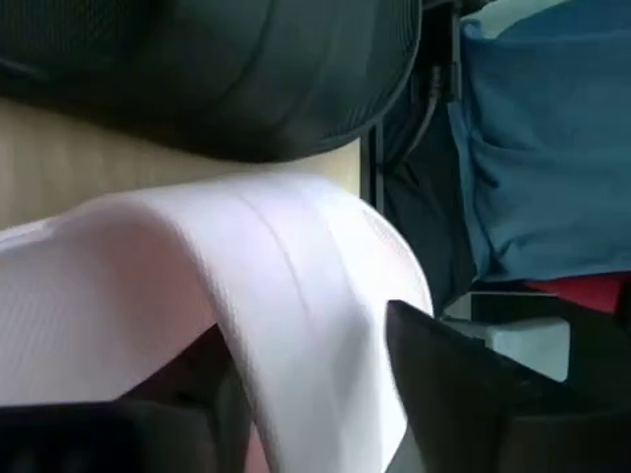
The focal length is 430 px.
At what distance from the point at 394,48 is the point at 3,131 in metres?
0.12

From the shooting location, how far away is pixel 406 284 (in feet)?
0.45

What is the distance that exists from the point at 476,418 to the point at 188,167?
0.11 meters

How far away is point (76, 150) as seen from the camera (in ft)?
0.37

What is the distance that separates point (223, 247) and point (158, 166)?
0.06 m

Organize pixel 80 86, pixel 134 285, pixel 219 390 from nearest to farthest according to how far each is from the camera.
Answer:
pixel 219 390, pixel 80 86, pixel 134 285

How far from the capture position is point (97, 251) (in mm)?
108

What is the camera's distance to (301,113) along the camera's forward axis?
0.13 m

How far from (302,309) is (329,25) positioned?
0.08 metres

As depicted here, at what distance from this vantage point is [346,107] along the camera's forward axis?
0.14 m

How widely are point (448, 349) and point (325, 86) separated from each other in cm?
8.4

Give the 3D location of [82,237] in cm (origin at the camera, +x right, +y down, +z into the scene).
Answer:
(-5.8, 0.0, 10.3)

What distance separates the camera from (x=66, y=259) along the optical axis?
0.10 m

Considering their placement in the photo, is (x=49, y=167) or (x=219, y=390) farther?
(x=49, y=167)

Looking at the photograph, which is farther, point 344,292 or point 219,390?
point 344,292

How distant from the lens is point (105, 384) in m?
0.11

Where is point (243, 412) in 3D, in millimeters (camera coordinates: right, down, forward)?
(-13, 32, 77)

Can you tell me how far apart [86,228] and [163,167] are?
0.126ft

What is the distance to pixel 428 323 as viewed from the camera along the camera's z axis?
0.09 m

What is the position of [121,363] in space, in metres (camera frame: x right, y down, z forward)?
(-0.054, 0.035, 0.115)

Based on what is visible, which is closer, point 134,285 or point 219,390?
point 219,390

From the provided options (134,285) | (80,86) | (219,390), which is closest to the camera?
(219,390)

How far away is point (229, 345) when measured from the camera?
3.03 inches
